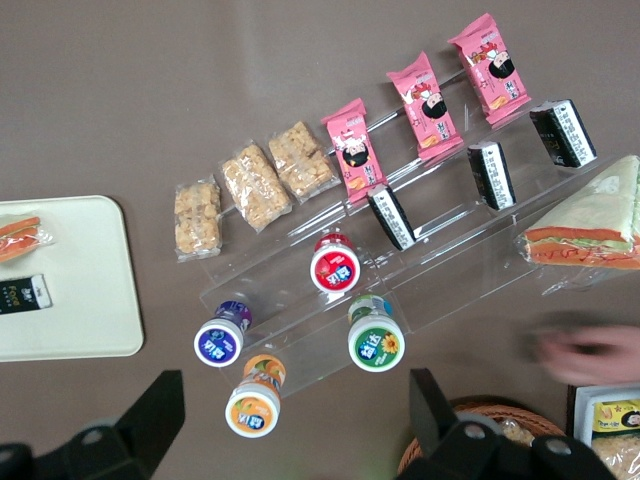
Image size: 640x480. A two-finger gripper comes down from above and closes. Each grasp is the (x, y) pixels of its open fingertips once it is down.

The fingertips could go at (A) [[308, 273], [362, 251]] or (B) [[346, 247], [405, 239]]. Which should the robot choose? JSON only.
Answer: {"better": "A", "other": "finger_hits_object"}

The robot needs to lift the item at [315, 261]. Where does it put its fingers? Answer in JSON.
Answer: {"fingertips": [[303, 275], [367, 249]]}

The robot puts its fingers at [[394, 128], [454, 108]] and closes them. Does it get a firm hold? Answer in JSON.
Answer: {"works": true}

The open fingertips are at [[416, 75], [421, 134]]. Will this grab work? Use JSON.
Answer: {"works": false, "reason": "too_narrow"}

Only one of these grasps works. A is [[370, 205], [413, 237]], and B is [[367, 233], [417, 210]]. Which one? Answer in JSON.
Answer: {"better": "B", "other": "finger_hits_object"}

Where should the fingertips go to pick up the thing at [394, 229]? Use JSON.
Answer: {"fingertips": [[371, 226], [408, 204]]}

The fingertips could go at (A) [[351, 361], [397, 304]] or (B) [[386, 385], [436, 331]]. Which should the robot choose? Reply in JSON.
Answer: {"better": "A", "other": "misses"}

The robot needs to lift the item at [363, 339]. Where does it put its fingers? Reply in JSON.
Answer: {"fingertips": [[338, 340], [409, 327]]}

